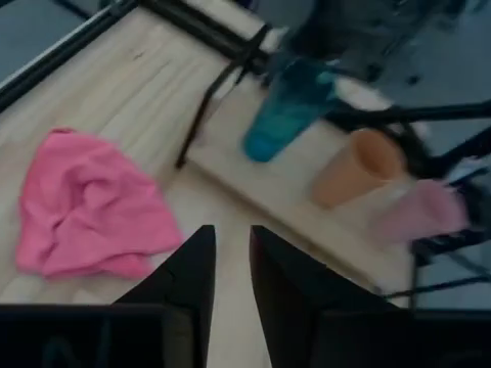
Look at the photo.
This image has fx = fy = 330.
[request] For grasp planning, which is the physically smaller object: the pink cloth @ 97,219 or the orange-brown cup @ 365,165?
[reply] The orange-brown cup
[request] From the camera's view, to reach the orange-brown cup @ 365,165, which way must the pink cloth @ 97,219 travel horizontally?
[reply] Right
